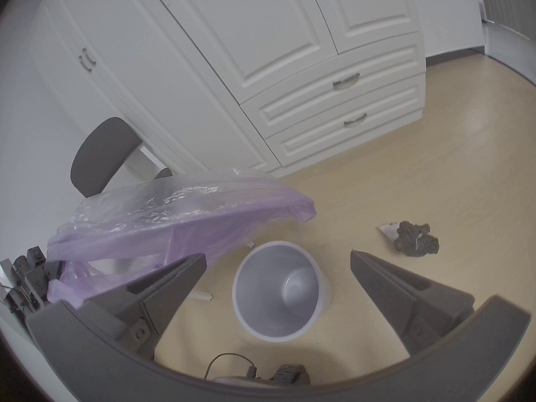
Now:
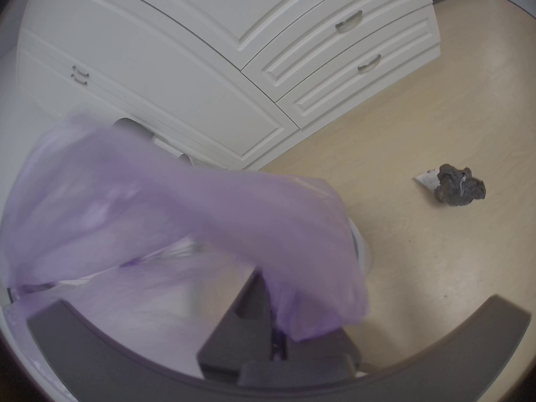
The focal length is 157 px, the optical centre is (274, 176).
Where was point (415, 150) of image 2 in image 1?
[382, 203]
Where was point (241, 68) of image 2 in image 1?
[241, 103]
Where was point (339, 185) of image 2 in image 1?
[310, 225]
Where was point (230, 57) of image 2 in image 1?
[233, 90]
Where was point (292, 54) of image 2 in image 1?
[289, 100]
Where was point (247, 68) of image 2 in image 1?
[246, 103]
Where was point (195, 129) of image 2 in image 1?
[184, 146]
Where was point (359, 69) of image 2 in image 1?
[345, 123]
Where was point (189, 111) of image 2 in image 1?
[182, 129]
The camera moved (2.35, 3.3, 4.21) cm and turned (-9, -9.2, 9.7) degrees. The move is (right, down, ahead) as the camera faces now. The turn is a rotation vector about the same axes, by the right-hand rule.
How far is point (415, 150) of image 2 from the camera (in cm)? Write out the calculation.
Same point in image 1: (382, 203)
Lens distortion: too large to triangulate
Depth ≈ 40.4 cm
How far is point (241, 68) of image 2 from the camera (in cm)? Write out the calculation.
Same point in image 1: (241, 103)
Lens distortion: too large to triangulate
Depth ≈ 47.2 cm
